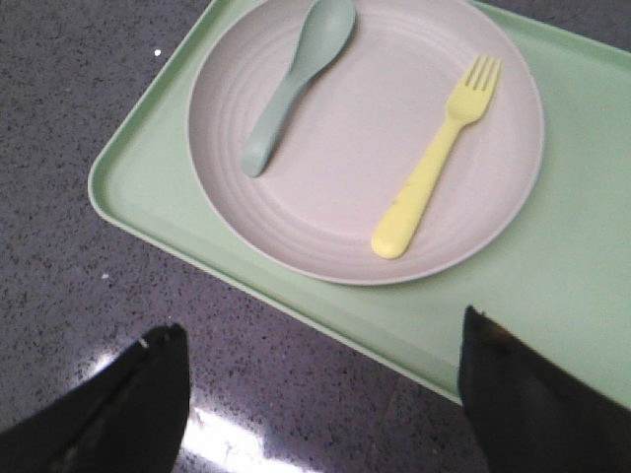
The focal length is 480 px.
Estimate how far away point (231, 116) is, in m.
0.35
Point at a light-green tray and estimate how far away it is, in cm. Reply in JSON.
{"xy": [571, 266], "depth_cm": 29.7}
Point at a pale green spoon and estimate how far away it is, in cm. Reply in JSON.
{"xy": [295, 83], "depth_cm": 35.0}
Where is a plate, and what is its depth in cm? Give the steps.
Location: (345, 168)
Endpoints: (190, 142), (541, 142)
Apparent size = 541 − 190 = 351 px
True size ≈ 22.1 cm
Distance = focal length × true size ÷ apparent size = 480 × 22.1 ÷ 351 = 30.2 cm
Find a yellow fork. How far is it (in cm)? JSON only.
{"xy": [434, 168], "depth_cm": 31.4}
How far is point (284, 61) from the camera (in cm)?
36.3
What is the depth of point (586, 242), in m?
0.30
